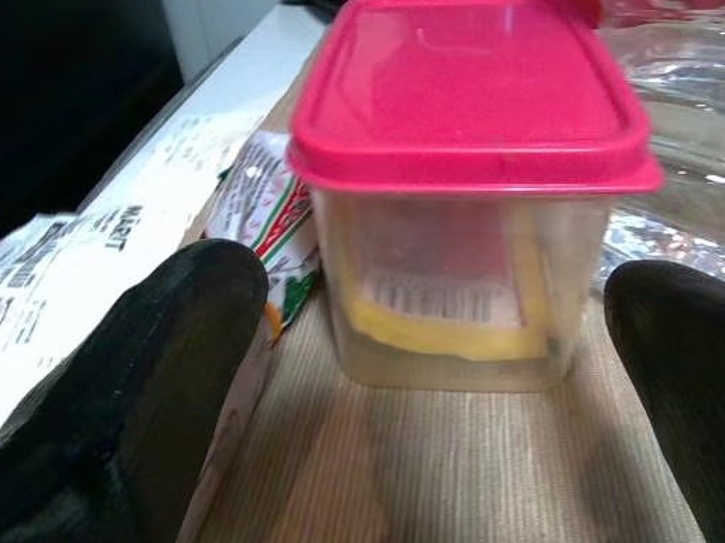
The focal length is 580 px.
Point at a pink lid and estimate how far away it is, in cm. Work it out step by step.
Position in the image: (437, 92)
Edges: (303, 91), (633, 94)
Span in the image = √((633 − 303)² + (94 − 91)²) = 330 px
Real span ≈ 6.3 cm
Depth = focal length × real span / span in the image = 580 × 6.3 / 330 = 11.1 cm
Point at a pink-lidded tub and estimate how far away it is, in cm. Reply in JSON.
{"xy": [472, 129], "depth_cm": 10.2}
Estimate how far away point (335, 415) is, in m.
0.135
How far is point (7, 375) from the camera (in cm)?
14.4
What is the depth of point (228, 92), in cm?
28.8
